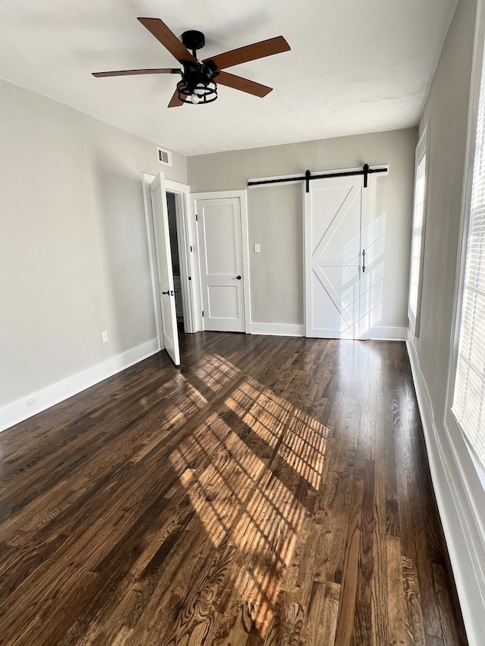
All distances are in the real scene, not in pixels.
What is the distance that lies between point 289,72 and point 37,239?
8.21 feet

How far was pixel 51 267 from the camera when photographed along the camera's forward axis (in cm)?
339

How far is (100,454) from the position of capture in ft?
8.52

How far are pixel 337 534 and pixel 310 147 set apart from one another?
4724mm

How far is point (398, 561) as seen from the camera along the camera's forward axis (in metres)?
1.62

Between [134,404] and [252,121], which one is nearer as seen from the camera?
[134,404]

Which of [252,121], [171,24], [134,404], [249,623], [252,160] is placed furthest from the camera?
[252,160]

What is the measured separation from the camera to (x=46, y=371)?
134 inches

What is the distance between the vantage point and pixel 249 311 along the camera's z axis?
19.2 feet

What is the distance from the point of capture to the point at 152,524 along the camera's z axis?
75.3 inches

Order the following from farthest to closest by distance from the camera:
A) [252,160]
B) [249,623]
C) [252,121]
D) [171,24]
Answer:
[252,160] → [252,121] → [171,24] → [249,623]

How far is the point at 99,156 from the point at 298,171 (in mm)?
2601

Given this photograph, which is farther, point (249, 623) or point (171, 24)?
point (171, 24)

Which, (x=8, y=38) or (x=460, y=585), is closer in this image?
(x=460, y=585)

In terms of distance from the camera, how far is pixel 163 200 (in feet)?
13.4

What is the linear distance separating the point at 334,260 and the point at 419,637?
439cm

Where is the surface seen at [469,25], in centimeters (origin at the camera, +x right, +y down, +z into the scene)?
(112, -146, 184)

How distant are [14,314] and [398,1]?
3.41 m

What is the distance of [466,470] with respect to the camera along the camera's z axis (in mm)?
1503

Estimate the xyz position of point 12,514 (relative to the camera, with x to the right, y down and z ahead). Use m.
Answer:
(-1.25, 1.05, 2.05)

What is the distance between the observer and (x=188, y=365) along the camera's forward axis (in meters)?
4.42

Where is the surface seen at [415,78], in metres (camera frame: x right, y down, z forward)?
(1.47, -2.08, 3.19)

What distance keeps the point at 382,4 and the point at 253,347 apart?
3716mm
